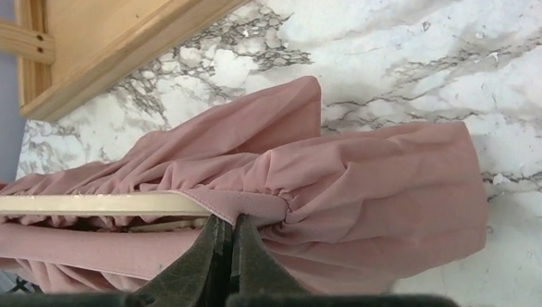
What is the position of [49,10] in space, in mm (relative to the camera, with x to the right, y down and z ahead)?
(-379, -244, 672)

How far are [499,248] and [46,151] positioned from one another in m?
0.651

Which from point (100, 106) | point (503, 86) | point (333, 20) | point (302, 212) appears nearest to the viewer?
point (302, 212)

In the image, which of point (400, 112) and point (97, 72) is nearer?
point (400, 112)

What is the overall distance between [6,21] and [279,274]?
68.9 cm

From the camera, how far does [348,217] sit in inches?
7.37

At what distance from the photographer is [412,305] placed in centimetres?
3.3

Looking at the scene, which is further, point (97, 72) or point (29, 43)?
point (29, 43)

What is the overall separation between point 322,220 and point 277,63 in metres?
0.260

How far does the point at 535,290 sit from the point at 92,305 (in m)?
0.324

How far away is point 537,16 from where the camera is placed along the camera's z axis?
29.4 cm

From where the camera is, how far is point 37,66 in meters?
0.634

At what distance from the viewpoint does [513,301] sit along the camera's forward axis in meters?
0.283

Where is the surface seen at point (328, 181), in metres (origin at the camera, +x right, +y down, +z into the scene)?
(0.026, 0.013, 0.187)

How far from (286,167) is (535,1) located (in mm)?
239

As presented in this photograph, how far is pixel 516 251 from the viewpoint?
286 millimetres

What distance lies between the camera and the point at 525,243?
0.929ft

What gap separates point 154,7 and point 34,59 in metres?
0.257

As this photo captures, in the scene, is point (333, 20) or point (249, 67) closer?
point (333, 20)

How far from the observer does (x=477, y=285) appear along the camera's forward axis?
0.296m

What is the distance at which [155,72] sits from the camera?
1.682 feet

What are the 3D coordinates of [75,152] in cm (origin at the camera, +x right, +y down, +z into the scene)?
(-30.2, -0.2, 60.2)

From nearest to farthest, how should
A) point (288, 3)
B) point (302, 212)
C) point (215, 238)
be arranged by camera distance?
point (215, 238)
point (302, 212)
point (288, 3)
